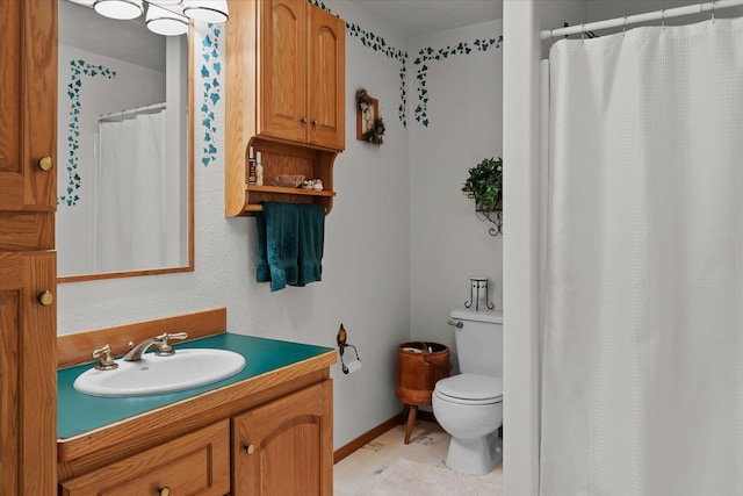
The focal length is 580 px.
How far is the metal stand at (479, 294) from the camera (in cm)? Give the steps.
Endpoints: (478, 277), (478, 311)
True size ≈ 20.0 cm
Size in pixels = 311 - 277 = 34 px
Distance = focal length × true size / size in pixels = 580 × 20.0 / 34 = 341.2 cm
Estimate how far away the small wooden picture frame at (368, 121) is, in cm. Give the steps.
Endpoints: (366, 91), (367, 142)
True size ≈ 28.6 cm
Size in pixels = √((367 - 366)² + (142 - 91)²) = 51 px
Distance = focal length × true size / size in pixels = 580 × 28.6 / 51 = 325.3 cm
